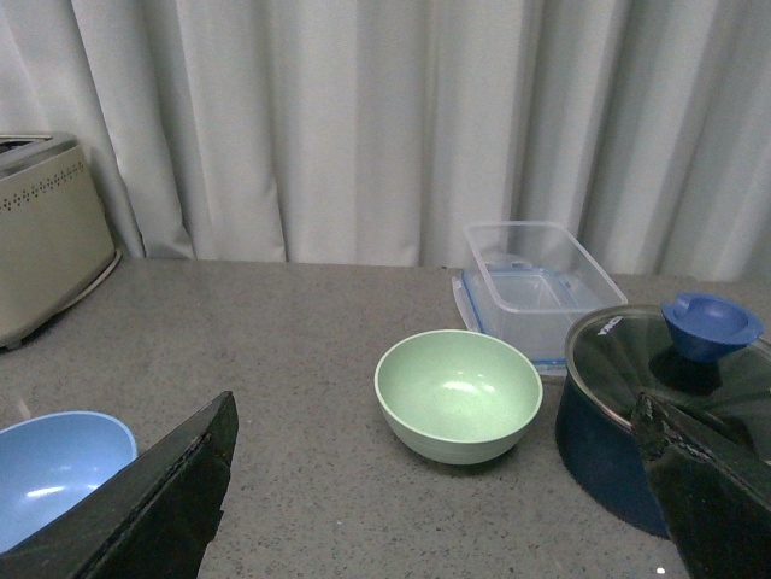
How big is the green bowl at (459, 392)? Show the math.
Actual span ≈ 13.1 cm
Edges: (377, 396), (541, 396)
Span in pixels = 541 - 377 = 164 px
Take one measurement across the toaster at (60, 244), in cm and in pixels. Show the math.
Actual span ≈ 22.2 cm
Edges: (60, 133), (60, 311)
Span in pixels = 311 - 133 = 178 px
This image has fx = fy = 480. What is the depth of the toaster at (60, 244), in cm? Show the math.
Depth = focal length · actual span / span in pixels = 480 · 22.2 / 178 = 59.9 cm
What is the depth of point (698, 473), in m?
0.082
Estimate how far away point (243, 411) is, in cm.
44.6
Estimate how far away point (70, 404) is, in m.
0.457
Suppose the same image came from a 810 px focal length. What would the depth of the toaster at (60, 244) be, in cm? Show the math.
Depth = focal length · actual span / span in pixels = 810 · 22.2 / 178 = 101.0 cm
